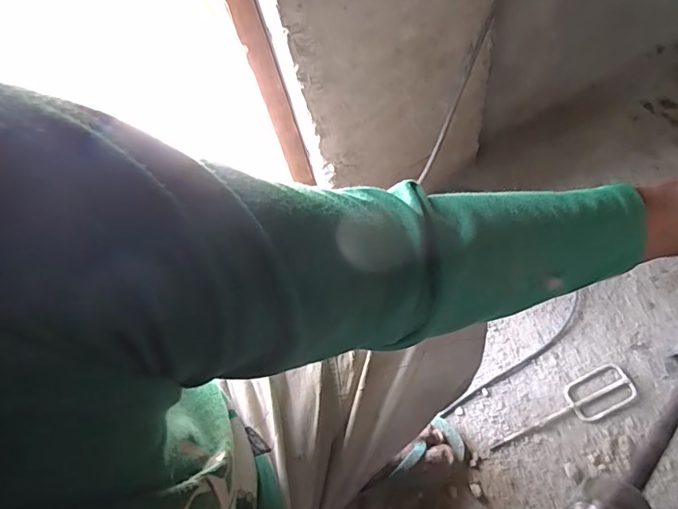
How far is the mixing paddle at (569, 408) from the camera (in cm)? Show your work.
Opposite edges: (490, 451), (630, 377)
Real size ≈ 23.9 cm
Size in pixels = √((630 − 490)² + (451 − 377)²) = 158 px
Focal length ≈ 480 px
Depth = focal length × real size / size in pixels = 480 × 23.9 / 158 = 72.6 cm
